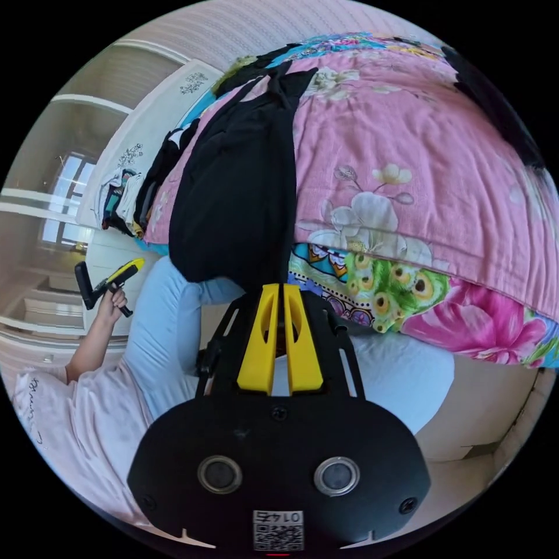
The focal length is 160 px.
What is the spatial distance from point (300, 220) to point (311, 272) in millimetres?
70

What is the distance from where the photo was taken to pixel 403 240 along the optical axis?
5.40 inches

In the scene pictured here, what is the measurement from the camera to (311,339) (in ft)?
0.249

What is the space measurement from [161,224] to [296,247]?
0.571 m

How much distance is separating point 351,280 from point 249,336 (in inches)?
5.91

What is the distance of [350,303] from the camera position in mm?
201

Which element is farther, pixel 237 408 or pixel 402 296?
pixel 402 296

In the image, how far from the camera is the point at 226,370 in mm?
62

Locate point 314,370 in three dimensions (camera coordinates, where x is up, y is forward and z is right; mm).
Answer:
(-35, 62, 14)

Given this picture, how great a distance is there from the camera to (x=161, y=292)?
1.274 ft

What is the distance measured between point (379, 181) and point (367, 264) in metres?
0.098

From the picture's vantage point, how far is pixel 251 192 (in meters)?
0.240

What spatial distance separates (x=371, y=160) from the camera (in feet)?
0.469

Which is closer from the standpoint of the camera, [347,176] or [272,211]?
[347,176]

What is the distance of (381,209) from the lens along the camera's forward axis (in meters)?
0.143

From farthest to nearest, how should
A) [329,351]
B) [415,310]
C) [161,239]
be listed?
[161,239], [415,310], [329,351]

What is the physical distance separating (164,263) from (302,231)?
48.8cm

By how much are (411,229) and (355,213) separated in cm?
6.4

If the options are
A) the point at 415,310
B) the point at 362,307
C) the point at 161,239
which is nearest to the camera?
the point at 415,310

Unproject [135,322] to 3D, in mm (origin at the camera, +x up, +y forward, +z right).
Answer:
(-97, 319, -378)

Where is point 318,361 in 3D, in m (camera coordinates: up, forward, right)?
(-0.033, 0.066, 0.017)

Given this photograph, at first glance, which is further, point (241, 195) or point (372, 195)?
point (241, 195)

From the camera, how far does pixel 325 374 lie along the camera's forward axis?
0.199 ft
